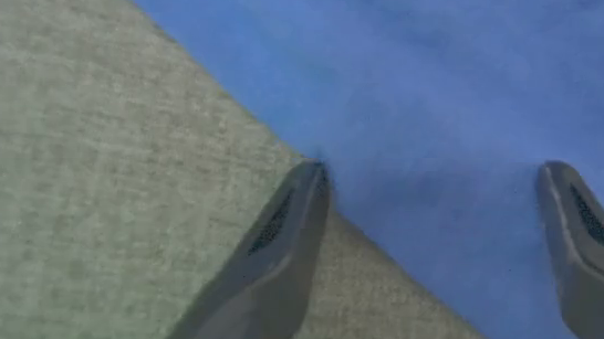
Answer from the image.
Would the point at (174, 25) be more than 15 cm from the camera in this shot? No
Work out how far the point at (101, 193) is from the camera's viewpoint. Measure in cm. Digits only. 10.2
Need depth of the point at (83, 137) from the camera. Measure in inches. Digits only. 4.1
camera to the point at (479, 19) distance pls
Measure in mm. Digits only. 105
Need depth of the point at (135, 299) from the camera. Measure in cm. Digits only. 9.9
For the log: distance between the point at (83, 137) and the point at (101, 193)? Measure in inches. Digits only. 0.4
